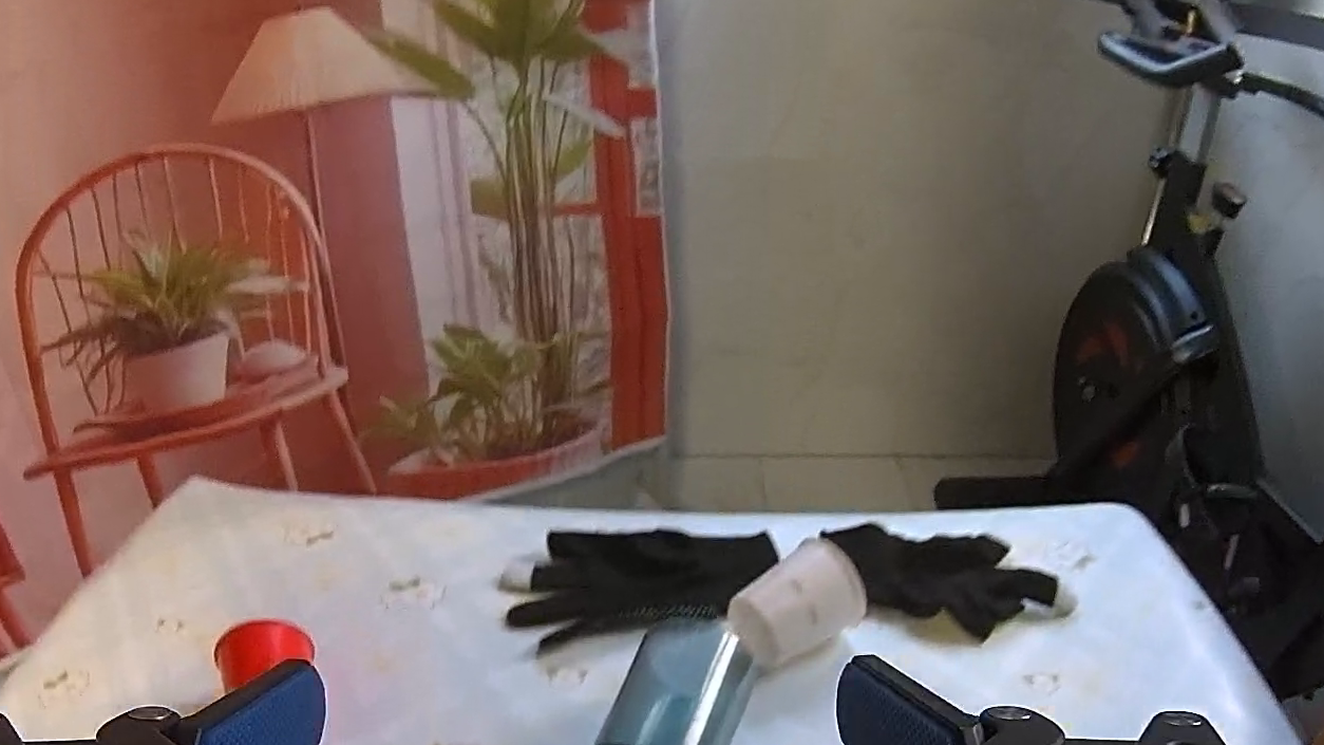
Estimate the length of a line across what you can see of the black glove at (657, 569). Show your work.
Real size ≈ 17.2 cm
Edges: (539, 593), (774, 547)
Size in pixels = √((774 − 539)² + (593 − 547)²) = 239 px
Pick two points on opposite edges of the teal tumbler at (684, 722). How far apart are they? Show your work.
Real size ≈ 6.2 cm
Edges: (619, 694), (730, 743)
Size in pixels = √((730 − 619)² + (743 − 694)²) = 121 px
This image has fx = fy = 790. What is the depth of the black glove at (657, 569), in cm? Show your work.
Distance = focal length × real size ÷ size in pixels = 790 × 17.2 ÷ 239 = 56.9 cm
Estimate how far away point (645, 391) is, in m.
1.254
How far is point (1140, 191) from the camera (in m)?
1.190
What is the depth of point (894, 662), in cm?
46.8
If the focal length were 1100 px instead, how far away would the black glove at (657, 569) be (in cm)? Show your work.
Distance = focal length × real size ÷ size in pixels = 1100 × 17.2 ÷ 239 = 79.2 cm
